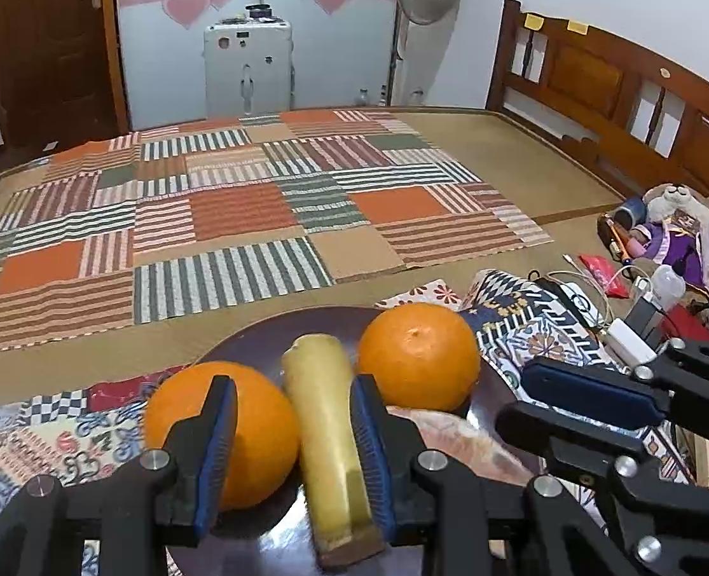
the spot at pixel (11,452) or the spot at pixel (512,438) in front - the spot at pixel (512,438)
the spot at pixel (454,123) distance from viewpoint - 126.7 centimetres
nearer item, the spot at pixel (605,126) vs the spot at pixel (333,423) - the spot at pixel (333,423)
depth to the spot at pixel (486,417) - 20.2 centimetres
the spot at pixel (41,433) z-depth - 16.7 centimetres
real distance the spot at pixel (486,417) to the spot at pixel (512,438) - 9.0 centimetres
